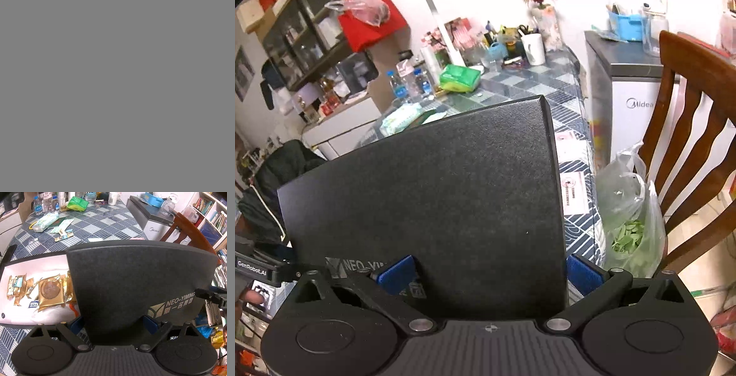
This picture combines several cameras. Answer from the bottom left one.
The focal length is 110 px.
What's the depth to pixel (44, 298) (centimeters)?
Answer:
~22.0 cm.
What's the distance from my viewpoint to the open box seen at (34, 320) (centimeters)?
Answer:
~24.4 cm.
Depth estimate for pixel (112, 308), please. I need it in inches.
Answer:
~4.7 in.
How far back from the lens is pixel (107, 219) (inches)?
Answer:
~21.7 in.
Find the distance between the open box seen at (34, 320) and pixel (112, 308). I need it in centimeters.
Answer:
~27.8 cm.
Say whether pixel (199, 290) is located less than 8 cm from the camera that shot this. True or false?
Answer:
False.
